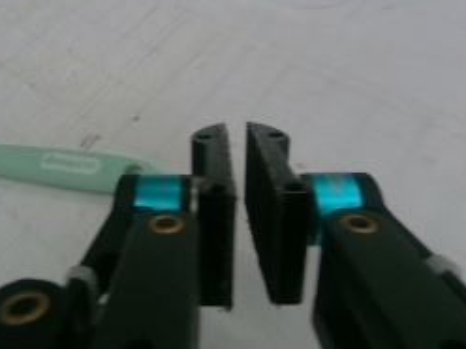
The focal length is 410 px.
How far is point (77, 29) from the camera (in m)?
0.208
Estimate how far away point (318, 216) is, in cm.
7.6
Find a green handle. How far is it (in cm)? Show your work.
Position in the image: (77, 169)
Endpoints: (31, 180), (35, 146)
Apparent size = √((35 - 31)² + (180 - 146)²) = 34 px
Real size ≈ 1.3 cm
Distance = focal length · real size / apparent size = 410 · 1.3 / 34 = 15.7 cm
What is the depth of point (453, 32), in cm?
17.8
